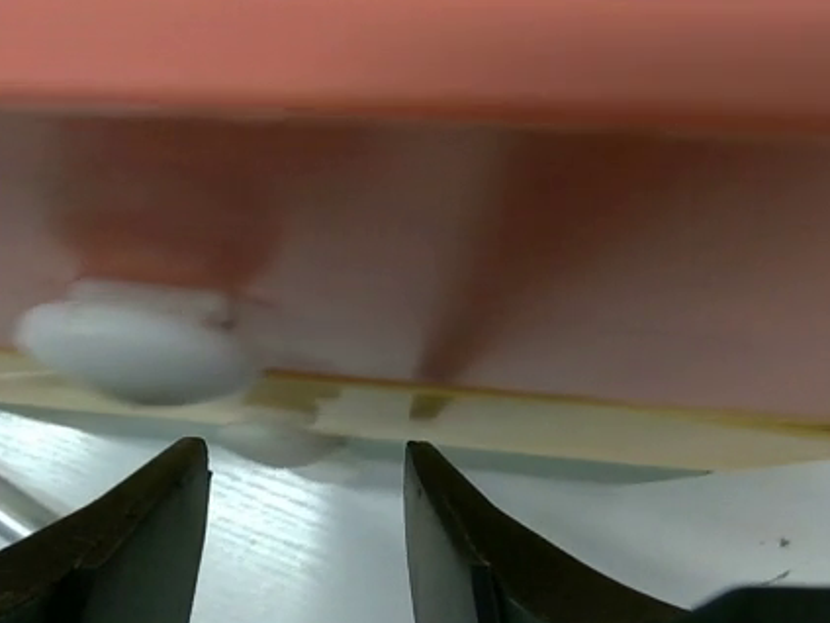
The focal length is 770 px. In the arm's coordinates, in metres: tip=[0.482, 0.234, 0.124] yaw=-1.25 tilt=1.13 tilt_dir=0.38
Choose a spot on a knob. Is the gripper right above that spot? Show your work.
Knob: pixel (130, 343)
Spot straight below the gripper: (302, 459)
Offset right in the picture: about -0.002 m
Offset up in the picture: about -0.002 m
Picture right, in the arm's axes = (cos(yaw), sin(yaw)) = (cos(-1.25), sin(-1.25)) = (0.315, -0.949)
Picture up, in the arm's axes = (-sin(yaw), cos(yaw)) = (0.949, 0.315)
Move = offset right * picture right + offset up * picture up = -0.002 * (0.315, -0.949) + (-0.002) * (0.949, 0.315) = (-0.003, 0.001) m
New position = tip + move = (0.482, 0.234) + (-0.003, 0.001) = (0.479, 0.235) m
Distance to move = sqrt((-0.003)^2 + 0.001^2) = 0.003 m
Lined up (within 0.02 m)? 0.003 < 0.02, so yes
